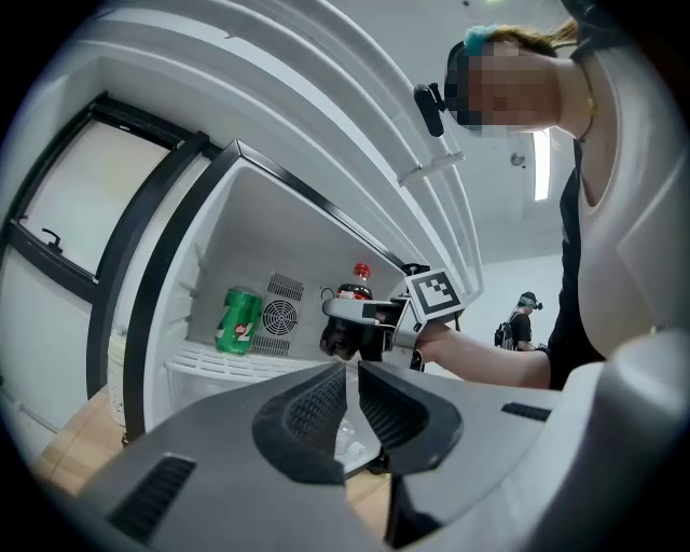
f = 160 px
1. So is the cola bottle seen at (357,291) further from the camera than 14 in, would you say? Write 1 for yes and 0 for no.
0
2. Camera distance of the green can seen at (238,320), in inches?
The camera is 9.2 in from the green can seen at (238,320).
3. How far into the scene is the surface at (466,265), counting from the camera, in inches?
Approximately 69.6 in.
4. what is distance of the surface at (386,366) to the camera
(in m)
The camera is 0.096 m from the surface at (386,366).
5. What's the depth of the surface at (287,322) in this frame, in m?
Close to 0.360 m.
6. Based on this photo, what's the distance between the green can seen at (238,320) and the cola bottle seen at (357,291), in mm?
The distance is about 200 mm.
